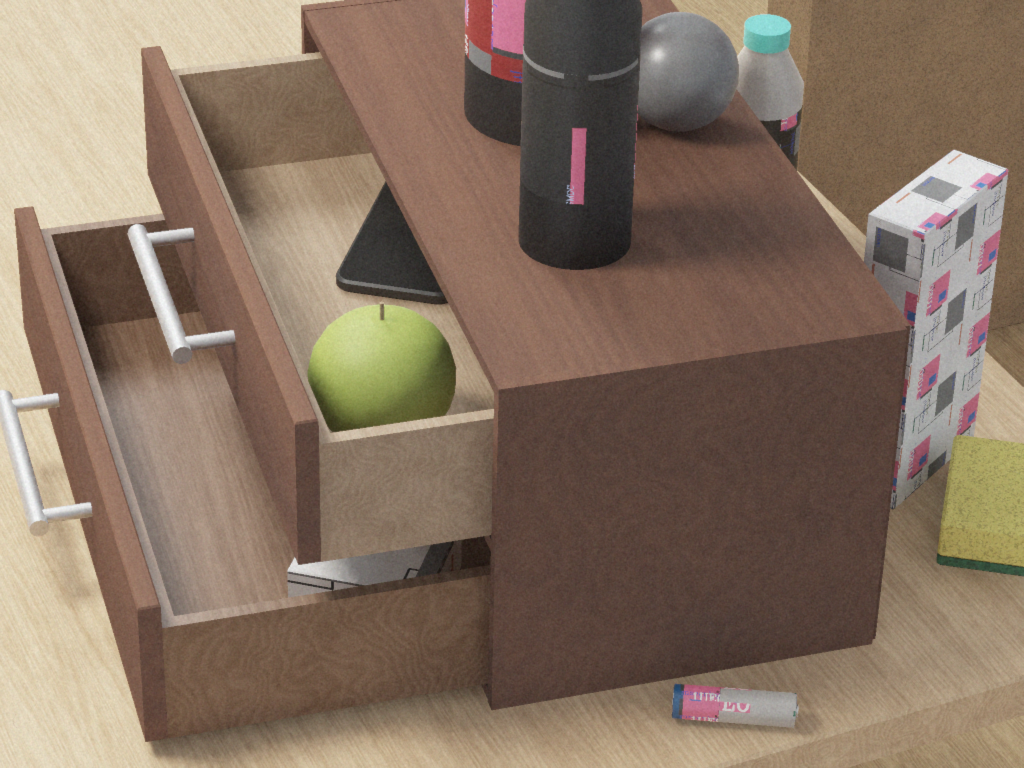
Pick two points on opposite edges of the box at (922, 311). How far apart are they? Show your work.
Physical size ≈ 20.4 cm
Opposite edges: (897, 505), (942, 158)
Size in the image = √((942 - 897)² + (505 - 158)²) = 350 px
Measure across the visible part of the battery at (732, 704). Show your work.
Physical size ≈ 6.5 cm
Opposite edges: (673, 700), (798, 710)
Size in the image = √((798 - 673)² + (710 - 700)²) = 125 px
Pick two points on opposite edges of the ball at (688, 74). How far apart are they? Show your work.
Physical size ≈ 6.5 cm
Opposite edges: (686, 130), (692, 13)
Size in the image = √((692 - 686)² + (130 - 13)²) = 117 px
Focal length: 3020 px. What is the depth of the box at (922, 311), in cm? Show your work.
Depth = focal length × physical size / size in the image = 3020 × 20.4 / 350 = 176.0 cm
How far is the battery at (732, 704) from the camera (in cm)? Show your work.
Depth = focal length × physical size / size in the image = 3020 × 6.5 / 125 = 157.0 cm
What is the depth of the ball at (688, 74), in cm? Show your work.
Depth = focal length × physical size / size in the image = 3020 × 6.5 / 117 = 167.8 cm
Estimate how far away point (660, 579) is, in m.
1.587
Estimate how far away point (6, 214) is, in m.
2.017
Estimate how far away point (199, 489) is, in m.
1.745
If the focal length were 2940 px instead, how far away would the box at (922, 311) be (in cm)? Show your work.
Depth = focal length × physical size / size in the image = 2940 × 20.4 / 350 = 171.4 cm
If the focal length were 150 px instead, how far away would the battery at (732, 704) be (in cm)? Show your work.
Depth = focal length × physical size / size in the image = 150 × 6.5 / 125 = 7.8 cm
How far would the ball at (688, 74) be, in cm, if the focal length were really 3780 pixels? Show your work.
Depth = focal length × physical size / size in the image = 3780 × 6.5 / 117 = 210.0 cm
